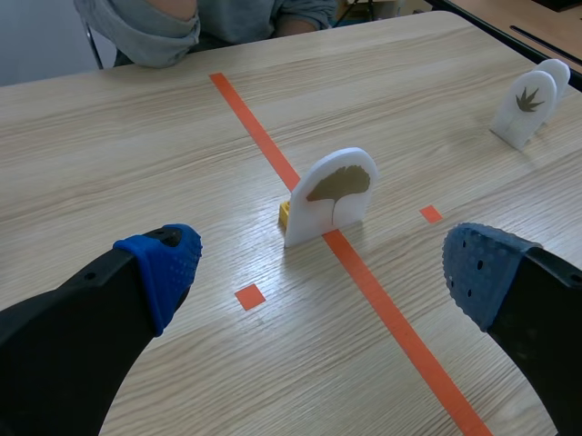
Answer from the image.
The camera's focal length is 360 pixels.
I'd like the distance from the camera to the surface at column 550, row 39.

697 mm

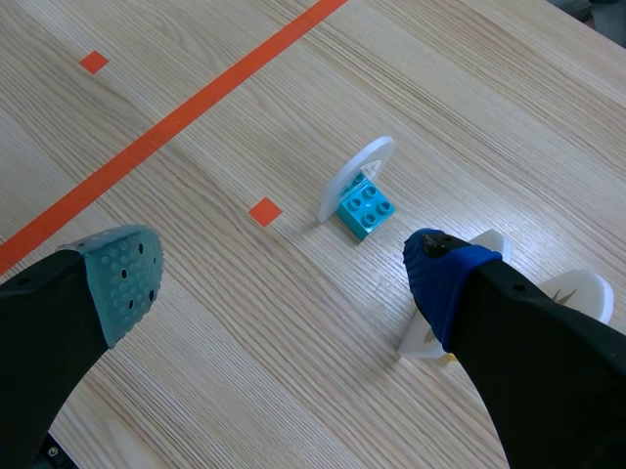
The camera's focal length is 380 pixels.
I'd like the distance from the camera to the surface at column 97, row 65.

345 mm

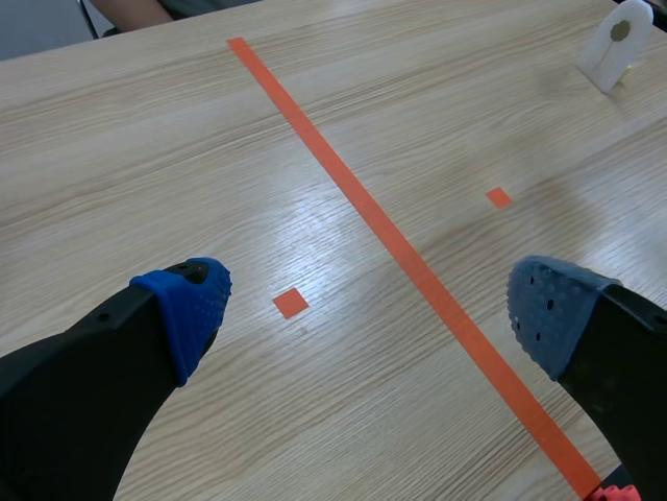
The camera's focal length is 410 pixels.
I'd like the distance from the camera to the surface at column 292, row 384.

275 mm

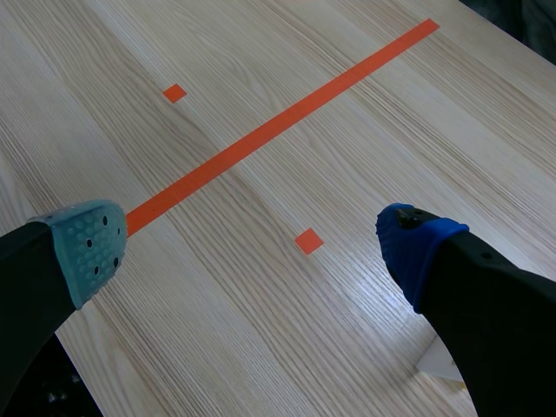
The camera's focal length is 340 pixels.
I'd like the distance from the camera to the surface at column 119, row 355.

264 mm

